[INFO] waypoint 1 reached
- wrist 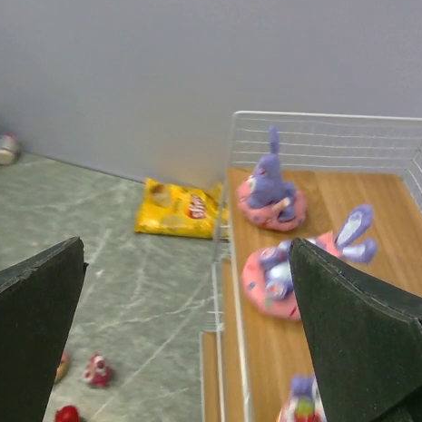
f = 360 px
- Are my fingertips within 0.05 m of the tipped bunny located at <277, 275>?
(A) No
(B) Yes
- A
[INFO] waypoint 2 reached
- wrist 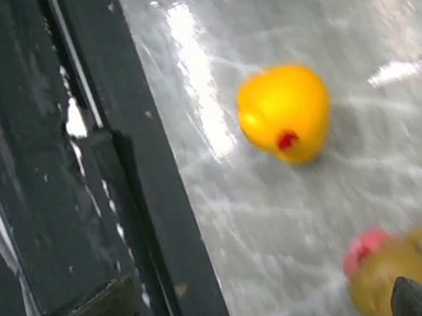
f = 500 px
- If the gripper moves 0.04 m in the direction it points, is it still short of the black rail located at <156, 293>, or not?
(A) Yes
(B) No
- A
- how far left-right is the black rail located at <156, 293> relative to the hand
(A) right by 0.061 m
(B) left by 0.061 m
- B
